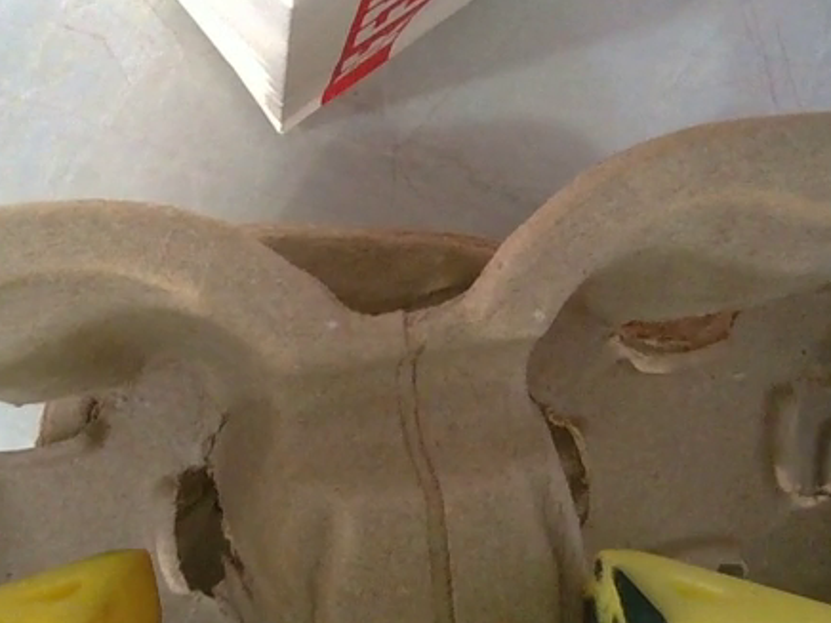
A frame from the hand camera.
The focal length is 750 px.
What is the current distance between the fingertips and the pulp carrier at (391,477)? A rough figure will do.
2 cm

